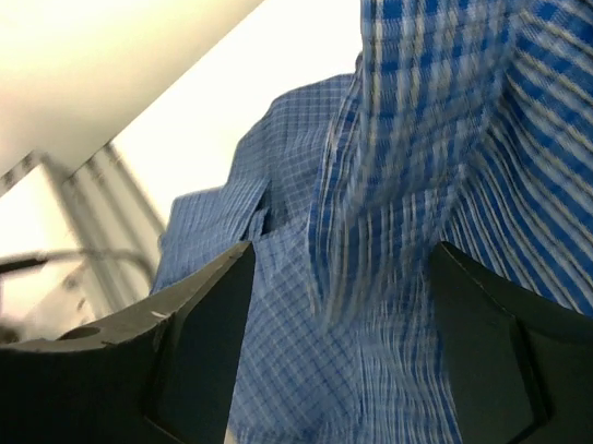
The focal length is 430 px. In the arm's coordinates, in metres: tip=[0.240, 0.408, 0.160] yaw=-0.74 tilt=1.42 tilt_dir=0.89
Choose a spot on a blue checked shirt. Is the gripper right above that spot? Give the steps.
Blue checked shirt: at (572, 10)
Spot straight below the gripper: (430, 352)
Gap right in the picture ≈ 0.079 m
Gap up in the picture ≈ 0.026 m
Picture right, in the arm's axes = (cos(yaw), sin(yaw)) = (cos(-0.74), sin(-0.74)) = (0.738, -0.674)
Picture up, in the arm's axes = (-sin(yaw), cos(yaw)) = (0.674, 0.738)
Move = gap right · picture right + gap up · picture up = 0.079 · (0.738, -0.674) + 0.026 · (0.674, 0.738) = (0.076, -0.034) m
New position = tip + move = (0.240, 0.408) + (0.076, -0.034) = (0.316, 0.374) m
Length of the move = √(0.076² + (-0.034)²) = 0.083 m
Lined up (within 0.02 m)? 0.083 ≥ 0.02, so no
